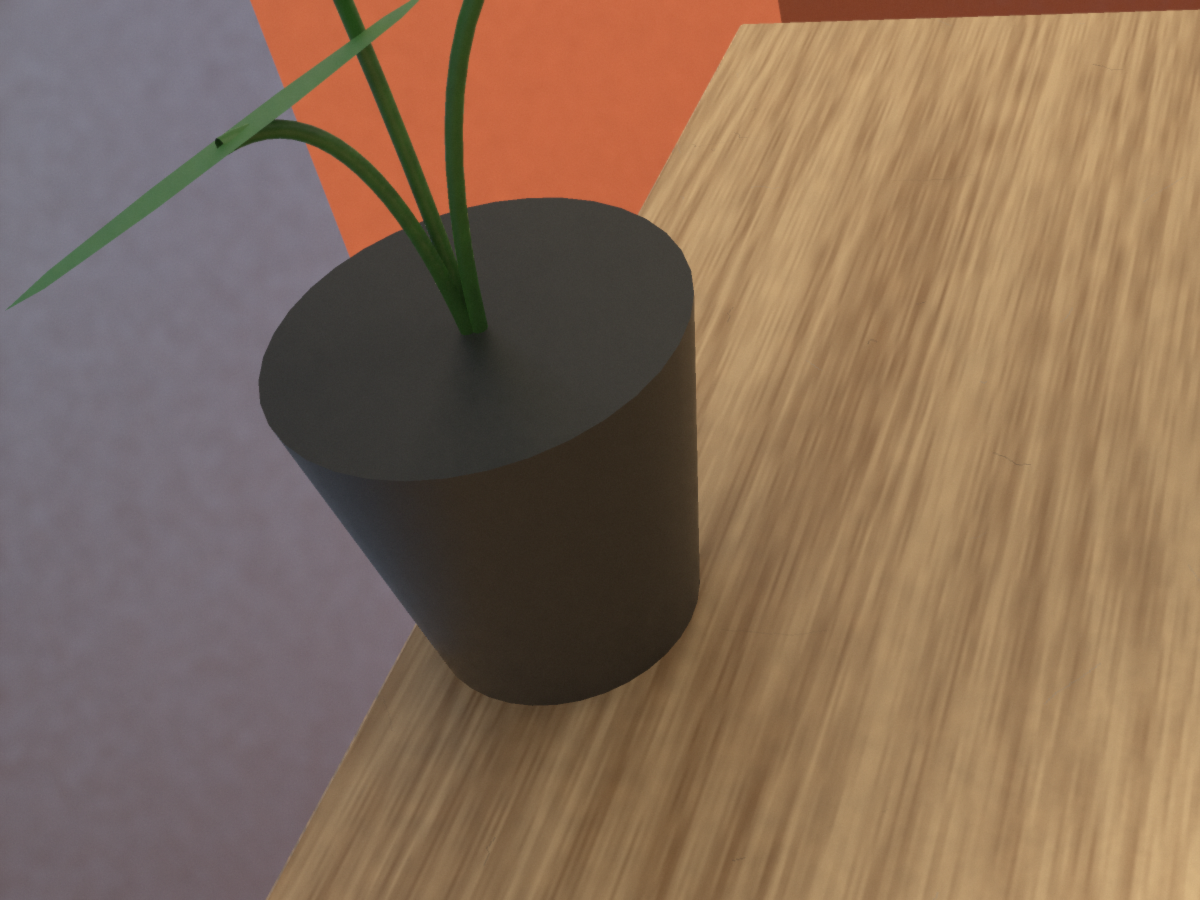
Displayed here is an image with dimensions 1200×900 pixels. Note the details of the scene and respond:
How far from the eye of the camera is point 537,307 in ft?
1.310

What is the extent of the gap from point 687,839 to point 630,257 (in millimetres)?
141

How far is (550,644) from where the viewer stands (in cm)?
41.2

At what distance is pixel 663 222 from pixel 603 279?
0.195 meters

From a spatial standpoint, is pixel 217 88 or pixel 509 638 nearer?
pixel 509 638

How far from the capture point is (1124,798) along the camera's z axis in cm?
37.6

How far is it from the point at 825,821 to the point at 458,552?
0.352ft

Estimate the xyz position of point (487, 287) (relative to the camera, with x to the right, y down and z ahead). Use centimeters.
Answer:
(-2.8, -4.0, 41.0)

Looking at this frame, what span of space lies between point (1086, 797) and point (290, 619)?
547 millimetres

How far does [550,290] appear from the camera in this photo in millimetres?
403

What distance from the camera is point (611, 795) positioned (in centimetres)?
40.8

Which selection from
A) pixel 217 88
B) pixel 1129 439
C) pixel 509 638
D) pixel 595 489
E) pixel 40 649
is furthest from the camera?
pixel 217 88

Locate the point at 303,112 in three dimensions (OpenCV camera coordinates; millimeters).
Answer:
(-425, -484, 2367)

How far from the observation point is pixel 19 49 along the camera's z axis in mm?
648

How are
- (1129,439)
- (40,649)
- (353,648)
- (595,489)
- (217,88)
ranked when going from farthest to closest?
(353,648), (217,88), (40,649), (1129,439), (595,489)

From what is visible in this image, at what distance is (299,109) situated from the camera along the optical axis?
2377 mm

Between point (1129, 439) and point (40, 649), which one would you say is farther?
point (40, 649)

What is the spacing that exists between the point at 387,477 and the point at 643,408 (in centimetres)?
5.9

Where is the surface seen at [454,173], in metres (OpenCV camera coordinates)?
(-0.032, -0.060, 0.360)

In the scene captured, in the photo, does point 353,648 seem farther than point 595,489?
Yes

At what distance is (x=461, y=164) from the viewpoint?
14.15 inches

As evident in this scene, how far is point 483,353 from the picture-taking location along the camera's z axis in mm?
390

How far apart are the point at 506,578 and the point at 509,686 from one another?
0.052 m
